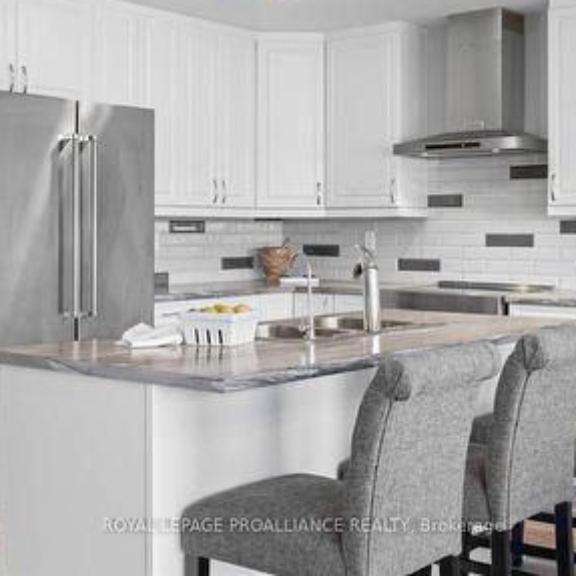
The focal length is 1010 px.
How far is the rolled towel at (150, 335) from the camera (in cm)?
281.4
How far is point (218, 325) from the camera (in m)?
2.867
